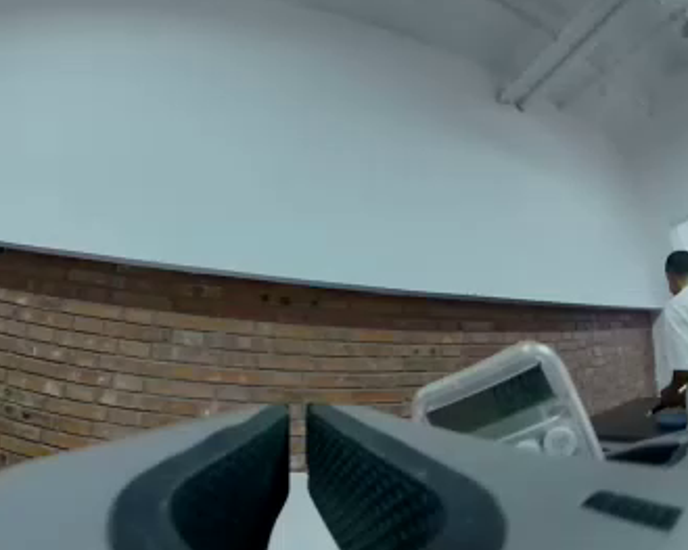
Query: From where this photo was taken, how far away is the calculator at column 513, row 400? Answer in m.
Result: 0.163
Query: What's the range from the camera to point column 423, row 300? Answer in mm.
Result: 1363
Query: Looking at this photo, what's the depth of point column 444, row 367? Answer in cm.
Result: 132.2
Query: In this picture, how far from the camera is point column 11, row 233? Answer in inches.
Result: 27.4
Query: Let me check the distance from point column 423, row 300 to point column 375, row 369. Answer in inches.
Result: 14.6
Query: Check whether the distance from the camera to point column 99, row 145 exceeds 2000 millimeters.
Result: No
